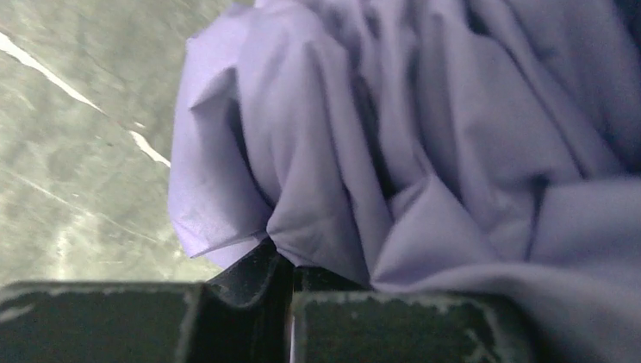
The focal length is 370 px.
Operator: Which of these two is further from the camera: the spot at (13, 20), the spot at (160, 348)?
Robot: The spot at (13, 20).
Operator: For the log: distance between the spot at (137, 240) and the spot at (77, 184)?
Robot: Roughly 1.2 inches.
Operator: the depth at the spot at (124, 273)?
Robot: Roughly 5.8 inches.
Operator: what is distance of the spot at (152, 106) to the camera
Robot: Roughly 4.7 inches.
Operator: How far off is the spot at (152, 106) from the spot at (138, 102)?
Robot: Roughly 0.2 inches.
